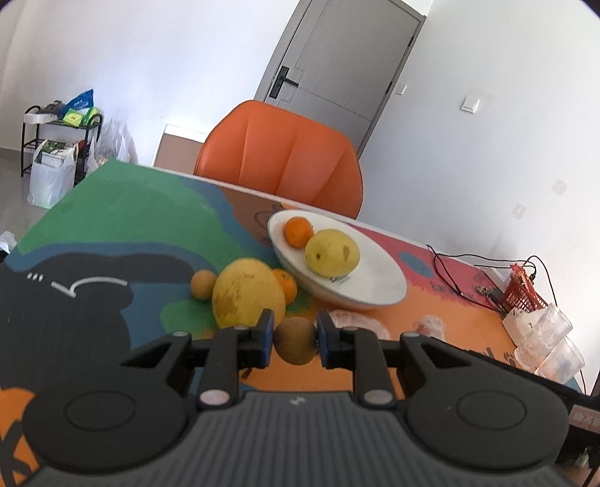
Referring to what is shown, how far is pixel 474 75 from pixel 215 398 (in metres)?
1.657

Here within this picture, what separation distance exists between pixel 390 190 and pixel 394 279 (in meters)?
1.340

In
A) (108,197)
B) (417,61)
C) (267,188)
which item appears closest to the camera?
(108,197)

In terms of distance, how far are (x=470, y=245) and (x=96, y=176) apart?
1.232 metres

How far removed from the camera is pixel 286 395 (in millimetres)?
61

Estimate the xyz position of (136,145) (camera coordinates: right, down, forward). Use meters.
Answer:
(-1.098, -0.718, 1.593)

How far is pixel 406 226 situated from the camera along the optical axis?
1.398 metres

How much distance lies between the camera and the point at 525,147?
2.515 feet

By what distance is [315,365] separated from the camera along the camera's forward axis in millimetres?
235

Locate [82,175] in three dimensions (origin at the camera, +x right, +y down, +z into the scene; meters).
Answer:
(-1.412, -0.491, 1.389)

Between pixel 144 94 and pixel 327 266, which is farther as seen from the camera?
pixel 144 94

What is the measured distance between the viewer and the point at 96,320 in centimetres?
17.4

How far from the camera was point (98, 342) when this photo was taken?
0.525ft

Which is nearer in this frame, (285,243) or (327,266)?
(327,266)

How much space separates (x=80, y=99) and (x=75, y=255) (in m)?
1.834

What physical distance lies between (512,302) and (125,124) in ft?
7.184

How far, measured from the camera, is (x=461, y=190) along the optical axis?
3.557 ft

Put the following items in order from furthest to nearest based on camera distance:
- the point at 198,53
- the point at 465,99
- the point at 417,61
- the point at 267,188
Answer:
the point at 417,61, the point at 198,53, the point at 465,99, the point at 267,188

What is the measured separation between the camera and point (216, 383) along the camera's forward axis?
2.57 inches

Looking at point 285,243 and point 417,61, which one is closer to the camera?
point 285,243

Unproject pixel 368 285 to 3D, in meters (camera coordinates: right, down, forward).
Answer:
(0.101, 0.050, 0.377)

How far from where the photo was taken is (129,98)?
1.397m

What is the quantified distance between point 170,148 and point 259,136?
116.8 centimetres
